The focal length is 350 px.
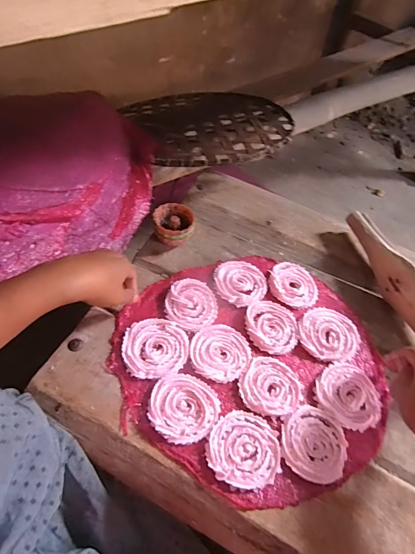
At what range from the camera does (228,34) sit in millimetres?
1097

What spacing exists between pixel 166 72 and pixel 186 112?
1.309 ft

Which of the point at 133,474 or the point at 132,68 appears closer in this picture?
the point at 133,474

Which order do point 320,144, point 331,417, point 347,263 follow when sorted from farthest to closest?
point 320,144 → point 347,263 → point 331,417

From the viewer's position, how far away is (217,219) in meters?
0.603

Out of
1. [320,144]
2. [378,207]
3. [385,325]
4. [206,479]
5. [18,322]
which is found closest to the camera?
[18,322]

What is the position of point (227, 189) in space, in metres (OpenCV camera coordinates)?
(0.037, -0.165, 0.653)

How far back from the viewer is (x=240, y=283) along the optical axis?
51.0 cm

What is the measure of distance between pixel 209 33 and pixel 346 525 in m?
1.223

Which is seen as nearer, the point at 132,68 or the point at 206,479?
the point at 206,479

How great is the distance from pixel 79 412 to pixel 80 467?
0.184ft

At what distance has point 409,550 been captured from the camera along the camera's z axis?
1.157ft

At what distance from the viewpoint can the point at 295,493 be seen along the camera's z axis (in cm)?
36.6

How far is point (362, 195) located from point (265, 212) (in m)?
0.750

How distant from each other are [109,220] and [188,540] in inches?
16.88

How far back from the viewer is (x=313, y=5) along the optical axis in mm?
1272

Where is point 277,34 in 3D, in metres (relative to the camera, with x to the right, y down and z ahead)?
(0.238, -0.826, 1.184)

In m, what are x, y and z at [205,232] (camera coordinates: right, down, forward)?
(-0.003, -0.074, 0.582)

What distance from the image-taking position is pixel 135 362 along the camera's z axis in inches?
16.64

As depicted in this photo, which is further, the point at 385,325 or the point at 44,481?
the point at 385,325

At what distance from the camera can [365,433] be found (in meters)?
0.410

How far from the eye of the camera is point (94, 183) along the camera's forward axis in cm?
49.7

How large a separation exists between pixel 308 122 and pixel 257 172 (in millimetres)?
436
